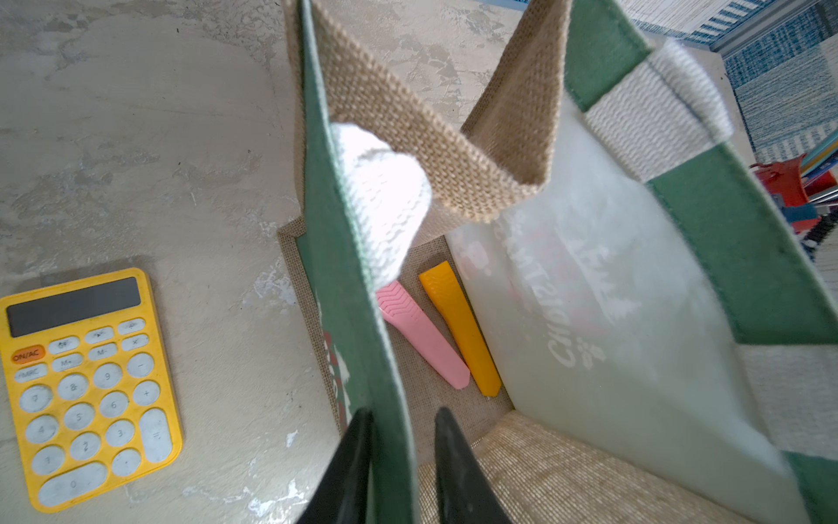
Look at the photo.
If you want to line up with the calculator at (85, 368), is it a left or a right move? -> Left
gripper pushed 0.057 m where it points... still short of the calculator at (85, 368)? Reply YES or NO. -> YES
